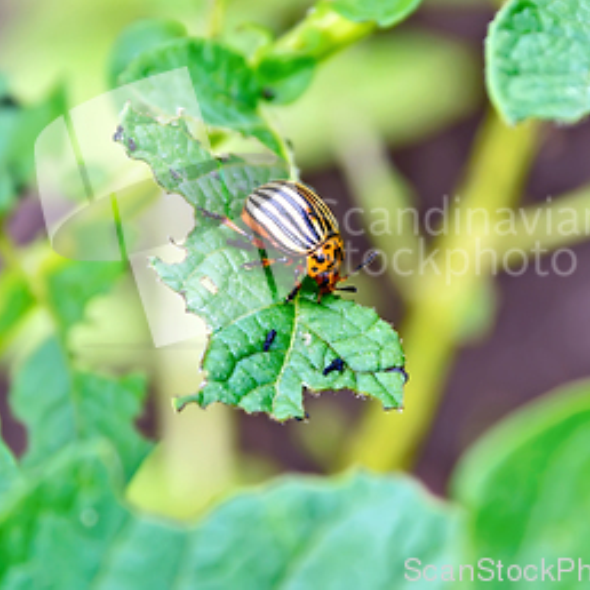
Measured from the camera, the leaf with holes near (254,298) is 9.3cm away.
Measured from the camera, the potato leaf near (218,545) is 7.3cm away.
Measured from the camera, the point at (344,339) is 9.0cm away.
Measured from the camera, the point at (165,65) is 9.8cm away.
Measured from the camera, the point at (216,369) is 8.7cm away.
Measured from the camera, the point at (74,394) is 11.3cm away.
